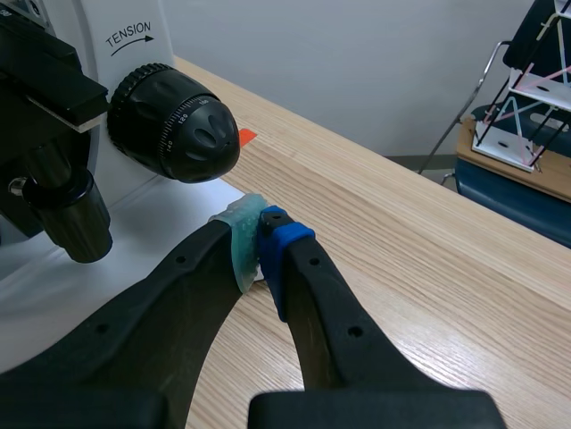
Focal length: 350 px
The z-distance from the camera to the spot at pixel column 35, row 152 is 126mm.
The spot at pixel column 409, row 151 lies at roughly 1364mm from the camera.
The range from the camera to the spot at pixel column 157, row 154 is 176mm.
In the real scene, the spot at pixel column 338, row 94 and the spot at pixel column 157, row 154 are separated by 1061mm, point to point.
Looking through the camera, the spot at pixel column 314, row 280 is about 82mm away.
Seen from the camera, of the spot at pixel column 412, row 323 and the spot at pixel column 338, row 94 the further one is the spot at pixel column 338, row 94.
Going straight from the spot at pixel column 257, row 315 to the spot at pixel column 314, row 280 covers 188mm.
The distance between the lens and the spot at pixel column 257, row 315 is 258mm.
